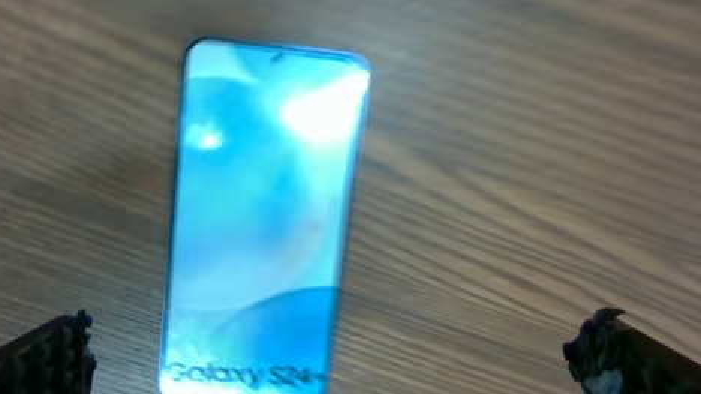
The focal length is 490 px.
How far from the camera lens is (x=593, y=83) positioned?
9.38 inches

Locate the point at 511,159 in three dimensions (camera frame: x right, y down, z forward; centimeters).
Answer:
(7.6, -1.8, 23.7)

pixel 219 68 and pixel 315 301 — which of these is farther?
pixel 315 301

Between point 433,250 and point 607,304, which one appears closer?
point 433,250

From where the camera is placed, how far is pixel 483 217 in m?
0.239

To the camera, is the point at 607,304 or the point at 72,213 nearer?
the point at 72,213

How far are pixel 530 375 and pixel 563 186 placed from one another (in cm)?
10.0

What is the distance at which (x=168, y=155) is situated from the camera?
0.203 m

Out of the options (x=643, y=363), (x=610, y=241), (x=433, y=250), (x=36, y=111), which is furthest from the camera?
(x=610, y=241)

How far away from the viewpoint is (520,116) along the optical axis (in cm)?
23.3

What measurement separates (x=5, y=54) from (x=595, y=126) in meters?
0.265

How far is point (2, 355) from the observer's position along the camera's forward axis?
75mm

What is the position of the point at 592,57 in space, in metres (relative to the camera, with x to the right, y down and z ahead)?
(0.115, -0.067, 0.236)

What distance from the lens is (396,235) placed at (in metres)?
0.231

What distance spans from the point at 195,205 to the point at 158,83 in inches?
2.11

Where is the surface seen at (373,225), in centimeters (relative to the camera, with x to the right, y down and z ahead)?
(1.0, 1.3, 22.8)

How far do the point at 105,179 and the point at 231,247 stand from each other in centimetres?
6.0

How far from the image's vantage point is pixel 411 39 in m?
0.216

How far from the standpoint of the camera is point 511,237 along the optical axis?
0.244 metres

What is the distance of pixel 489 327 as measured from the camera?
0.251 meters

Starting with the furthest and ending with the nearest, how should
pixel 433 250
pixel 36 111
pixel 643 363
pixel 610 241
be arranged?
pixel 610 241, pixel 433 250, pixel 36 111, pixel 643 363

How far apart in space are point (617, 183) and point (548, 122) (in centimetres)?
5.1

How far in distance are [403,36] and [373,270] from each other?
108 mm
